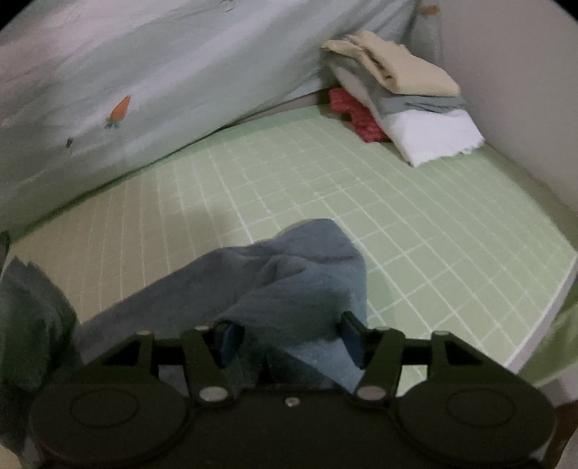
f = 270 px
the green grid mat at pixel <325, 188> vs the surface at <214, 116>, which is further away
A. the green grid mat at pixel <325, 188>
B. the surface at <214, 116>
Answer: B. the surface at <214, 116>
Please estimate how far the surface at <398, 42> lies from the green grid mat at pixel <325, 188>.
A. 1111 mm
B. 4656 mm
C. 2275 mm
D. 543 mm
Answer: D. 543 mm
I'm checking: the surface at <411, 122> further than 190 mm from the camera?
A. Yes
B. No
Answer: A. Yes
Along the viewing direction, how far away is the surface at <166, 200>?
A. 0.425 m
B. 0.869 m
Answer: A. 0.425 m
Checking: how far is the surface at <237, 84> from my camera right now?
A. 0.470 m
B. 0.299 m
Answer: A. 0.470 m
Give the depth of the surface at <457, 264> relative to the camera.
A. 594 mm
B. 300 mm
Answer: B. 300 mm
